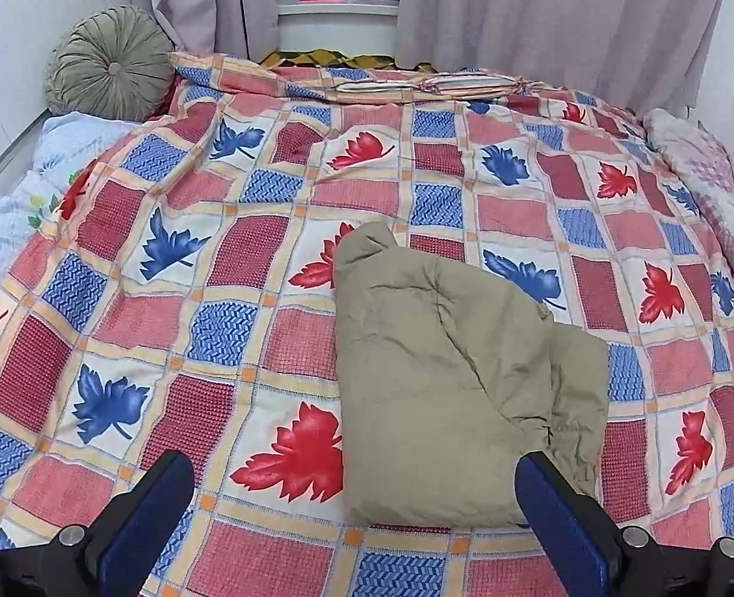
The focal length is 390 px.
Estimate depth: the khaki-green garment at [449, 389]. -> approx. 368 mm
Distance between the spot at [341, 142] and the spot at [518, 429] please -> approx. 609 mm
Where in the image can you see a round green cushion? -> [111, 63]
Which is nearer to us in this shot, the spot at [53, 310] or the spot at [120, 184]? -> the spot at [53, 310]
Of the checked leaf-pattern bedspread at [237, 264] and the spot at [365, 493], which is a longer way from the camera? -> the checked leaf-pattern bedspread at [237, 264]
